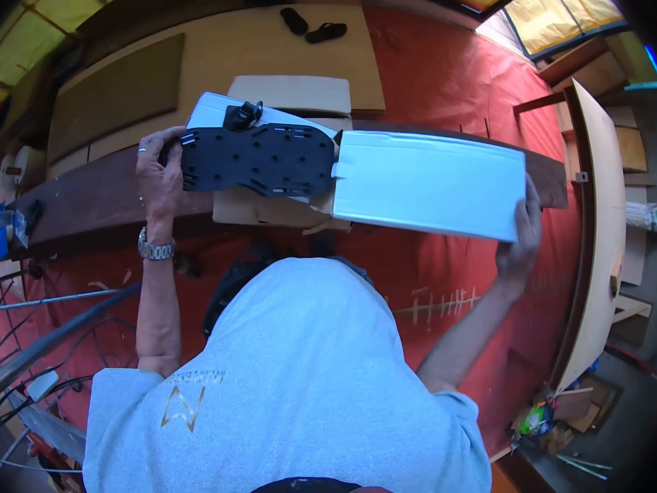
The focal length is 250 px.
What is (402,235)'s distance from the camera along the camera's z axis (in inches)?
58.64

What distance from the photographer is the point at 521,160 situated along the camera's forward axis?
30.5 cm

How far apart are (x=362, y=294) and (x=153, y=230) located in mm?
327

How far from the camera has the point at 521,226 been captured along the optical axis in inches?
11.64

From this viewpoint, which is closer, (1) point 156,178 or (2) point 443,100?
(1) point 156,178

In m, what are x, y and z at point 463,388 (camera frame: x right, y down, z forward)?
(1.261, 1.284, 1.805)

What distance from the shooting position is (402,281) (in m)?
1.574

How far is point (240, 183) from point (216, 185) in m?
0.041

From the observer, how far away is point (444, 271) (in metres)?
1.600

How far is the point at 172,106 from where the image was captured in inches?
40.08

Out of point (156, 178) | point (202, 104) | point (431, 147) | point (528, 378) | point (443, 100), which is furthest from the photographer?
point (528, 378)

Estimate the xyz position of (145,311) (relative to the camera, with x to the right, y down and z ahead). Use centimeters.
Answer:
(-28.3, 10.0, 30.7)

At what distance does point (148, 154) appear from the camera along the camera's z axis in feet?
0.865

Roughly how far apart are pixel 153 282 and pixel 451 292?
1786 millimetres

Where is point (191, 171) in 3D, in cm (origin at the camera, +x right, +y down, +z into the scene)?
(-21.8, -12.3, 34.9)

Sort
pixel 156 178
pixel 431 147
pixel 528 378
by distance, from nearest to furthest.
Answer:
pixel 156 178, pixel 431 147, pixel 528 378

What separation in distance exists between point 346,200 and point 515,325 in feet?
7.392

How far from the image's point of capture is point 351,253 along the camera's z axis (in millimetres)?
1461

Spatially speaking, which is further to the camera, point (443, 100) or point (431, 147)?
point (443, 100)

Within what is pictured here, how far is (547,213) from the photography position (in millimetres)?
1691

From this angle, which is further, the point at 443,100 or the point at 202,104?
the point at 443,100

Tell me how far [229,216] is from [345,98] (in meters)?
0.352

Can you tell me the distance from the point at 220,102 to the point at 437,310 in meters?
1.748
